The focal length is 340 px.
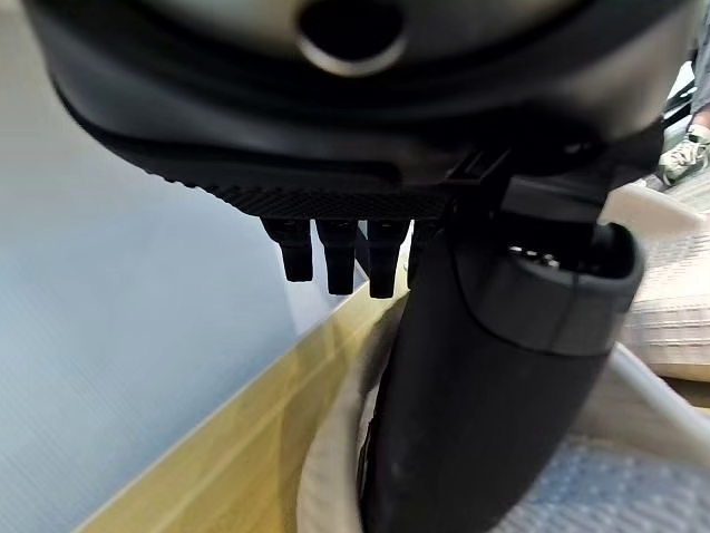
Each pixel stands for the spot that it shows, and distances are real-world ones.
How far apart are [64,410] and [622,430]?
0.210 metres

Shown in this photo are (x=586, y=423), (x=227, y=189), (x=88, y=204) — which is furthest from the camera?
(x=88, y=204)

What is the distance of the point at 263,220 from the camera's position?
119 mm

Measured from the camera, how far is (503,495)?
0.073 metres

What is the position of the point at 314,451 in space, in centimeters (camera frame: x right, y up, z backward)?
(-1.2, -5.5, -9.8)

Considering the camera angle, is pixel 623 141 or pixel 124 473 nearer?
pixel 623 141

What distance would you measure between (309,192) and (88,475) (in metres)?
0.148

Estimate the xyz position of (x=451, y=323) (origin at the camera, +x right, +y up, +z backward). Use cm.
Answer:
(1.8, -1.0, -6.0)

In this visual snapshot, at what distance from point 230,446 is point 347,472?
79 millimetres

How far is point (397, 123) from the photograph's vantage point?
50 millimetres

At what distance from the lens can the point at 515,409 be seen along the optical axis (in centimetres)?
6.1

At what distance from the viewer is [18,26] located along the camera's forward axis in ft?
0.509

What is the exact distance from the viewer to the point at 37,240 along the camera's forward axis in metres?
0.143

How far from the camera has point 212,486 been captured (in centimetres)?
13.7

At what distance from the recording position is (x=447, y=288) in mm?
60

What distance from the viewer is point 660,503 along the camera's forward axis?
0.303 ft

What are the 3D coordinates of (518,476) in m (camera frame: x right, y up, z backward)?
(0.036, -0.046, -0.070)

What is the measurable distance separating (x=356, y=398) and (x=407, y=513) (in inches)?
1.23

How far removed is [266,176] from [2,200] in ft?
0.481

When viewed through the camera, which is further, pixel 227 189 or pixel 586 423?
pixel 586 423

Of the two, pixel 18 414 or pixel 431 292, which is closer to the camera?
pixel 431 292

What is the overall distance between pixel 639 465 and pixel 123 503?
185 mm

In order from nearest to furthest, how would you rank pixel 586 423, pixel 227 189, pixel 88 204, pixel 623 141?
pixel 623 141
pixel 227 189
pixel 586 423
pixel 88 204
